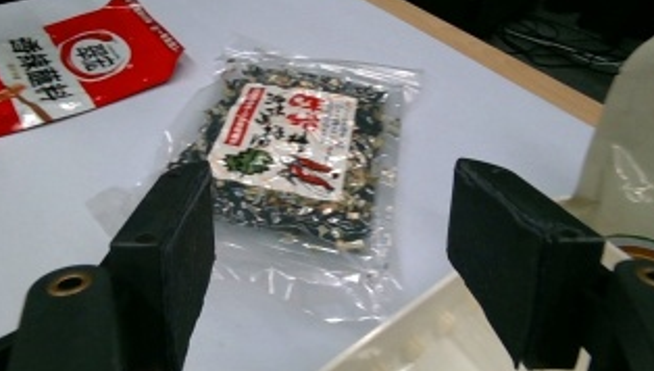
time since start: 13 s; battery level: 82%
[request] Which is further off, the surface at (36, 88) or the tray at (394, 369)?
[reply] The surface at (36, 88)
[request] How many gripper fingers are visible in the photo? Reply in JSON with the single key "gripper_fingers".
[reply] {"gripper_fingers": 2}
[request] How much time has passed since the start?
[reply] 13 seconds have passed since the start.
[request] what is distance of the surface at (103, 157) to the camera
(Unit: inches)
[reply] ~13.4 inches
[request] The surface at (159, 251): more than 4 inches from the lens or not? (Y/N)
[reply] N
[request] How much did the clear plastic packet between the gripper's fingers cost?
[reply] I can't tell from the photo how much the packet cost.
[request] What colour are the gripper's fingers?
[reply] The gripper's fingers are black.
